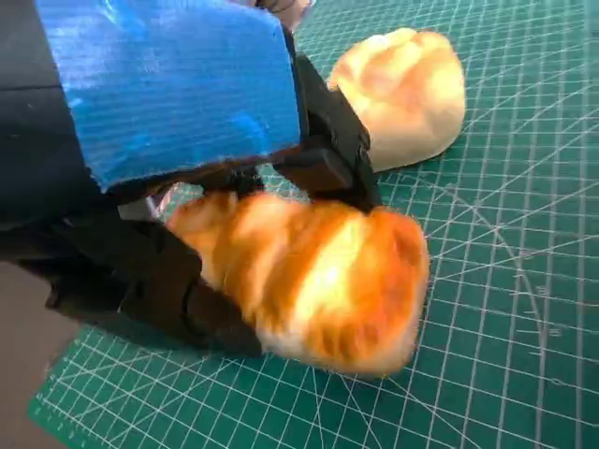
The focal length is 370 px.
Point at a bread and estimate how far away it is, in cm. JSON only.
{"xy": [400, 79], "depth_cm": 16.6}
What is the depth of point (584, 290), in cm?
12.5
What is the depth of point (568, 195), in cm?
14.8
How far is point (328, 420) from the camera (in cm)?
12.9
